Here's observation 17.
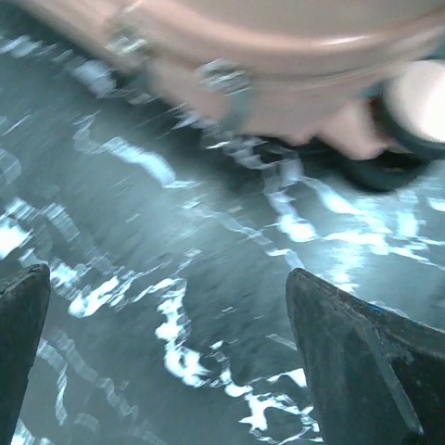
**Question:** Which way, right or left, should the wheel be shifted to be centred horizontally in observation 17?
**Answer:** left

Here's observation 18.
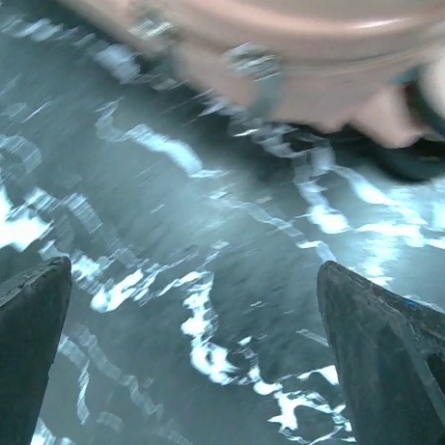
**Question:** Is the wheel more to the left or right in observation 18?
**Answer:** right

